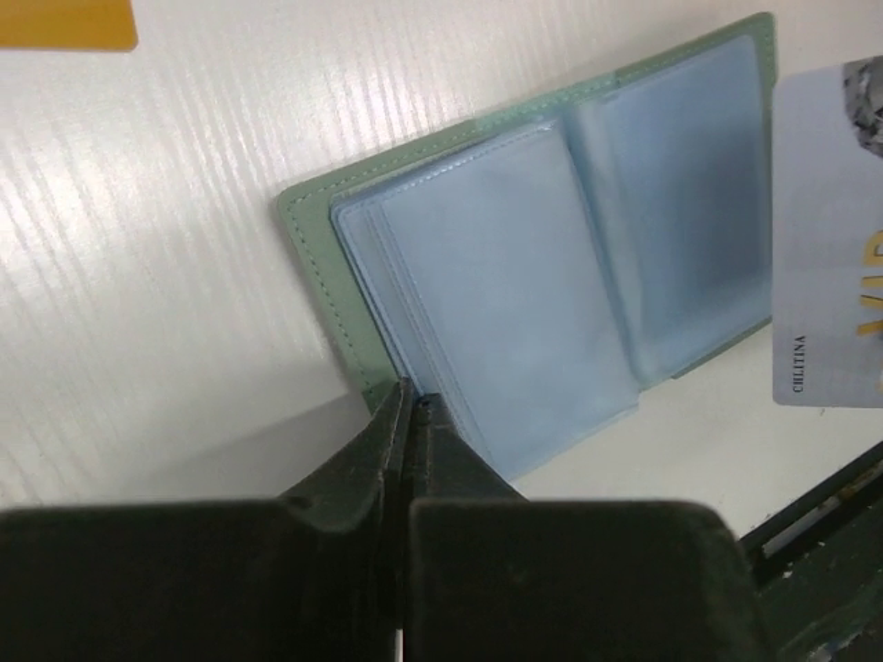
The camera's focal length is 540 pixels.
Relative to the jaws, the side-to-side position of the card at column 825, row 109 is 8.8cm to the right.
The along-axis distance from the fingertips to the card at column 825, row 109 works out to 3.0cm.
